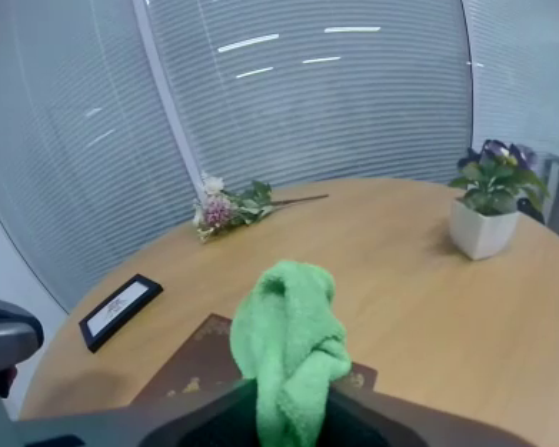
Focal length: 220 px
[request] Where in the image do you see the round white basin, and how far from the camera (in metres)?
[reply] I can't see the round white basin here.
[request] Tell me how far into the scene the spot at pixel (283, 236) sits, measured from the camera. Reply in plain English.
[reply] The camera sees the spot at pixel (283, 236) at a depth of 0.40m.
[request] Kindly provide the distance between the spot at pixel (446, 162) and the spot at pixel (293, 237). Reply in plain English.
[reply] The vector from the spot at pixel (446, 162) to the spot at pixel (293, 237) has a length of 0.82m.
